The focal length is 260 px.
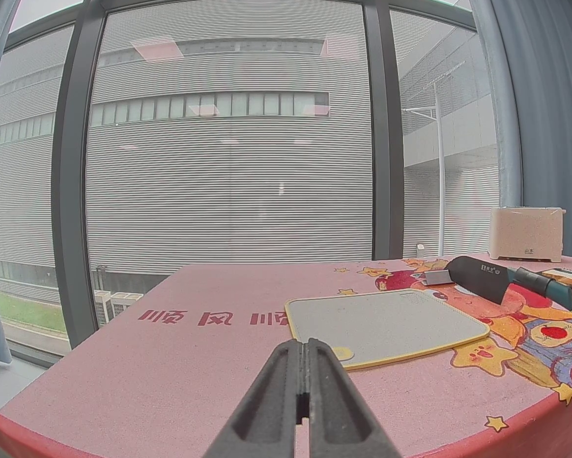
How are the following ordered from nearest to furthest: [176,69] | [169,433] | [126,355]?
[169,433] < [126,355] < [176,69]

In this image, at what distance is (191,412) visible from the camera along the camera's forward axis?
18.2 centimetres

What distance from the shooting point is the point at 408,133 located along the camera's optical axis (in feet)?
3.606

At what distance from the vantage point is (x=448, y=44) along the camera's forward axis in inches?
41.85

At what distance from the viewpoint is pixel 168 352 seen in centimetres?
27.0

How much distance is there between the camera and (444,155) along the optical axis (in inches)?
44.16

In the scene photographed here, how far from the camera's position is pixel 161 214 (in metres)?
1.116

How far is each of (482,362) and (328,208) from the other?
0.959 metres

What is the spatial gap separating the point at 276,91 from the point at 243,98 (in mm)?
151

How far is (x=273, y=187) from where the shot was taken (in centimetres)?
112.4

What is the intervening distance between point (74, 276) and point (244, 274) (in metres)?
1.005

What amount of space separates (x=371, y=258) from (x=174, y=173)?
0.993 m

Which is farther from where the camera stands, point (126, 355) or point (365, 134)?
point (365, 134)

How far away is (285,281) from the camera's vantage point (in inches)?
21.86

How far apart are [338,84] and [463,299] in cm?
106.3

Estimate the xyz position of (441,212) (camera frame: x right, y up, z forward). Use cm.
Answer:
(77.2, 7.4, 115.1)

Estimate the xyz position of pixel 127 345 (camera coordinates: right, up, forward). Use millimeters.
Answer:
(-194, -145, 272)

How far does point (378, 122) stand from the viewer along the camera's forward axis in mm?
1042

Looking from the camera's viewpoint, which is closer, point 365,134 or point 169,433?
point 169,433

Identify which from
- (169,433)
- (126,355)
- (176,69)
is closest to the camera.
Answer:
(169,433)

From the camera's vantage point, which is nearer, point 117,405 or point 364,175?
point 117,405

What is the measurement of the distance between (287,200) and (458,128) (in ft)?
3.179

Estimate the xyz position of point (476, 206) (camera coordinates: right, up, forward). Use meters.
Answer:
(1.007, 0.109, 1.154)
